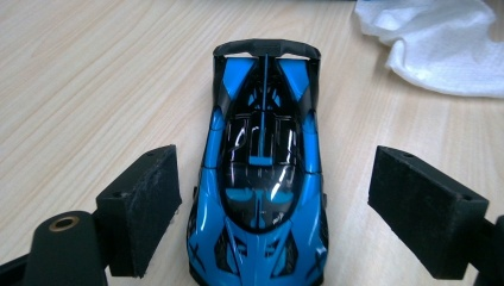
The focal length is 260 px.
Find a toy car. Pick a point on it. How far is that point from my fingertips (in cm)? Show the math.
Where the fingertips would meet: pixel (274, 160), depth ~ 11.4 cm
Toy car: pixel (258, 236), depth ~ 12.0 cm
Forward = object depth - fingertip depth = 12.0 - 11.4 = 0.6 cm
Right of the fingertips ~ -0.7 cm
Down from the fingertips ~ 3.6 cm
Straight-line distance = sqrt(forward**2 + right**2 + down**2) = sqrt(0.6**2 + (-0.7)**2 + 3.6**2) = 3.7 cm
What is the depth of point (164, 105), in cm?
18.7
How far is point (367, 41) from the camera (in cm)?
21.3
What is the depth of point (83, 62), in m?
0.211
